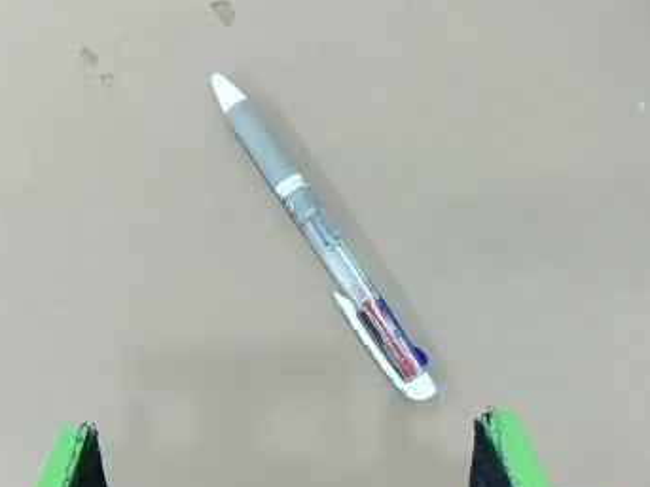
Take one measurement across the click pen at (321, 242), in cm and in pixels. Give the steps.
True span ~ 14.0 cm
Endpoints: (210, 81), (428, 398)
Span in pixels = sqrt((428 - 210)**2 + (398 - 81)**2) = 385 px
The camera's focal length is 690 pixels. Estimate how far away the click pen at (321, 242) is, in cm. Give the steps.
Distance = focal length * true span / span in pixels = 690 * 14.0 / 385 = 25.1 cm
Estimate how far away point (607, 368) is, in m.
0.227
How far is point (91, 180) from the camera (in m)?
0.261
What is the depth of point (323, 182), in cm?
24.9
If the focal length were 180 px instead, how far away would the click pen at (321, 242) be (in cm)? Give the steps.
Distance = focal length * true span / span in pixels = 180 * 14.0 / 385 = 6.5 cm
